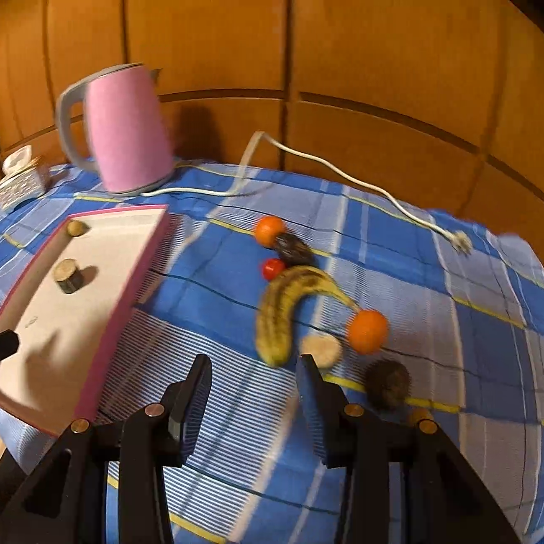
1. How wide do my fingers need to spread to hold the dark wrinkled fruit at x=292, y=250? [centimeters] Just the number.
4.6
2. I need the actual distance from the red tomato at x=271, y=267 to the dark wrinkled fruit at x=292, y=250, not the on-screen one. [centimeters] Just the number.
3.1
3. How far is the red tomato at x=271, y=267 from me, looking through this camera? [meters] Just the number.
0.264
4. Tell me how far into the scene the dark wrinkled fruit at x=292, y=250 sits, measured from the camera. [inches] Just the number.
10.7
